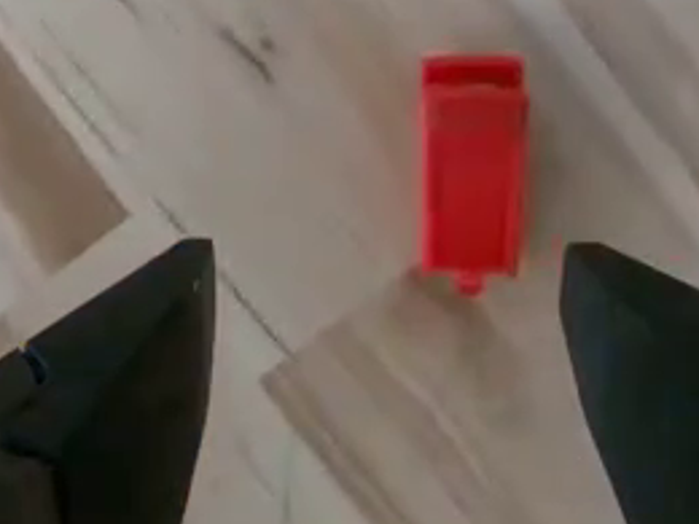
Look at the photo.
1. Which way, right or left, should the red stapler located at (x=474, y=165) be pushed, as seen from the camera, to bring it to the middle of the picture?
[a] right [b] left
b
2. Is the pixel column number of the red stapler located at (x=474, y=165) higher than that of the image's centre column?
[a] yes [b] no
a
